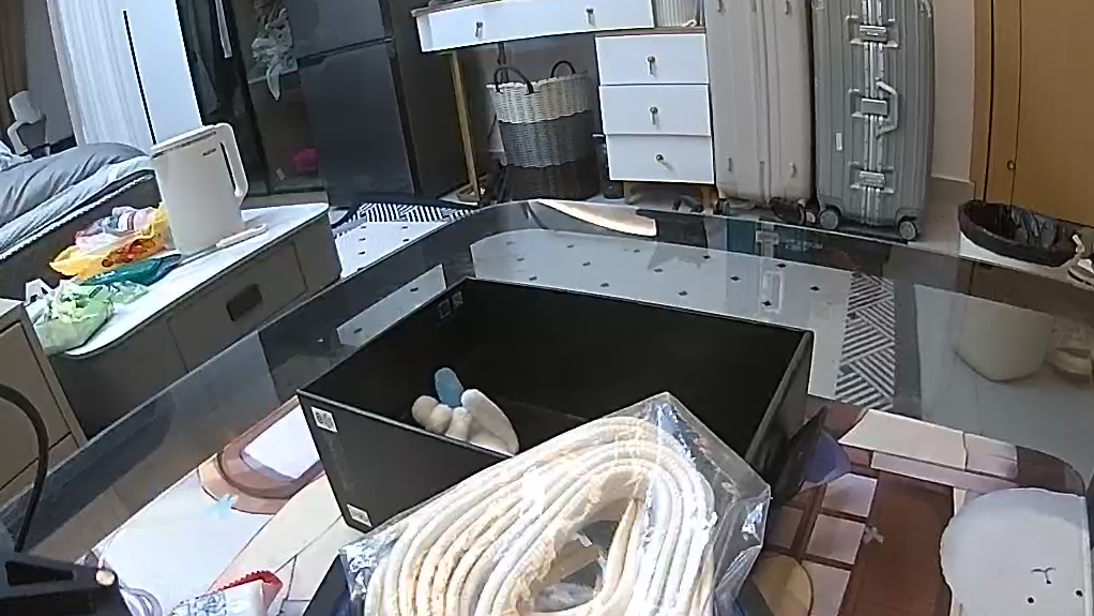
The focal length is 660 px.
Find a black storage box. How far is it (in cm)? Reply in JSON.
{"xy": [563, 359], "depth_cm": 32.0}
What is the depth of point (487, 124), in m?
2.362
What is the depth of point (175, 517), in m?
0.310
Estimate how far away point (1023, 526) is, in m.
0.235
